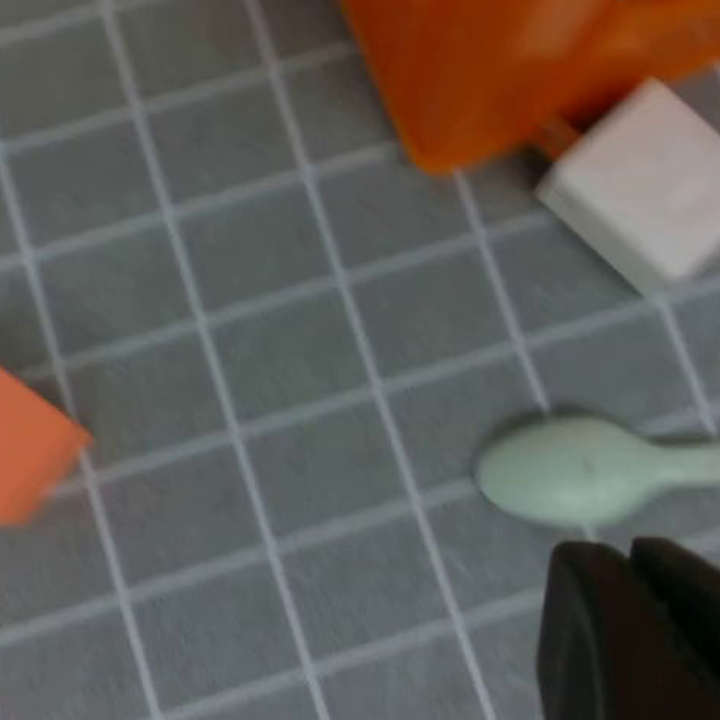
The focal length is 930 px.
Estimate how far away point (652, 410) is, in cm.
33.0
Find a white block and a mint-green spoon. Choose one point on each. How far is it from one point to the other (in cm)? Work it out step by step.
White block: pixel (652, 186), depth: about 31.8 cm
Mint-green spoon: pixel (559, 470), depth: about 32.3 cm
Difference across the image: about 10.1 cm
Depth difference = 32.3 - 31.8 = 0.5 cm
Straight-line distance = sqrt(difference across the image^2 + depth difference^2) = sqrt(10.1^2 + 0.5^2) = 10.1 cm
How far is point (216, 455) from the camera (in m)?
0.327
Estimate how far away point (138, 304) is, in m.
0.334
